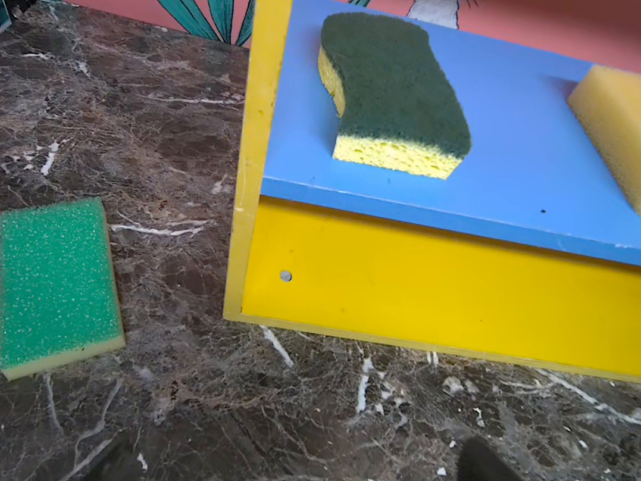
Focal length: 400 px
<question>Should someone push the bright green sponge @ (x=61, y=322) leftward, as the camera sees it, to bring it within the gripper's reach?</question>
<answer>no</answer>
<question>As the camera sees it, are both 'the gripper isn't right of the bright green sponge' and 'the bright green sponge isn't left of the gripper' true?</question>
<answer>no</answer>
